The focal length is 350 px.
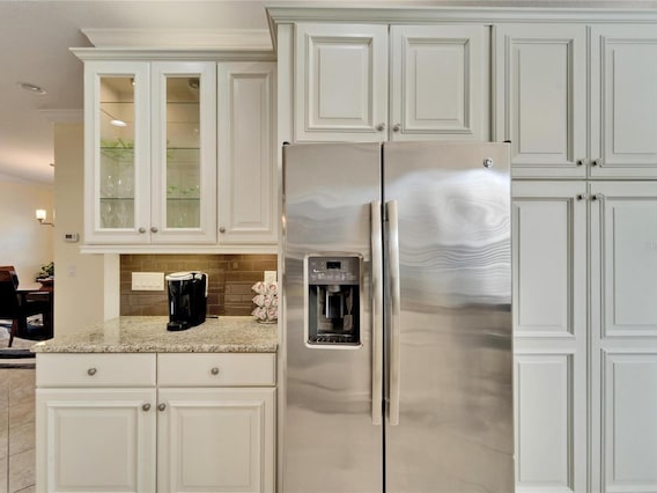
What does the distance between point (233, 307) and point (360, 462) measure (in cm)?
117

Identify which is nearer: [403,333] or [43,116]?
[403,333]

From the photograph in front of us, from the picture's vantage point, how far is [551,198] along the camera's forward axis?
1.64 m

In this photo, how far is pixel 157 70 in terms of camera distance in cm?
189

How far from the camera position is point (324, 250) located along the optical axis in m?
1.42

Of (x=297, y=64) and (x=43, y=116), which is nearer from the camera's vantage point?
(x=297, y=64)

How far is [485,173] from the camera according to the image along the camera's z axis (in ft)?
4.68

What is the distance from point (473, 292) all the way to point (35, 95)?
11.9ft

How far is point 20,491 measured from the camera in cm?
194

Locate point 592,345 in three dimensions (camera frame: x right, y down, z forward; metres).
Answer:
(1.18, 0.44, 1.63)

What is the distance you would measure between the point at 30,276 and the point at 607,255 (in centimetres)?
898

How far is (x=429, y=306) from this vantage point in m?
1.41

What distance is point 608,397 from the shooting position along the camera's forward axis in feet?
5.37

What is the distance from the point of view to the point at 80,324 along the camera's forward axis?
3.15 meters

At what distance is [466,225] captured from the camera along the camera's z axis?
1424 mm

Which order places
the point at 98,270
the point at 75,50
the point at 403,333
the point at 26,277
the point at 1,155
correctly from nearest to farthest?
the point at 403,333 < the point at 75,50 < the point at 98,270 < the point at 1,155 < the point at 26,277

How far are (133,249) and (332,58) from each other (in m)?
1.42

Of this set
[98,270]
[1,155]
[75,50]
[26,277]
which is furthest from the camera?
[26,277]

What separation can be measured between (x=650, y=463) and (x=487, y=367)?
0.97 m

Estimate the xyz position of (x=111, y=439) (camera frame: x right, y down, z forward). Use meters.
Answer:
(-0.99, 0.88, 1.59)

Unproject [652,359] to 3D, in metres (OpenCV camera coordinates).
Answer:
(1.45, 0.51, 1.64)

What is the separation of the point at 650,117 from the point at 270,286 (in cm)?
202
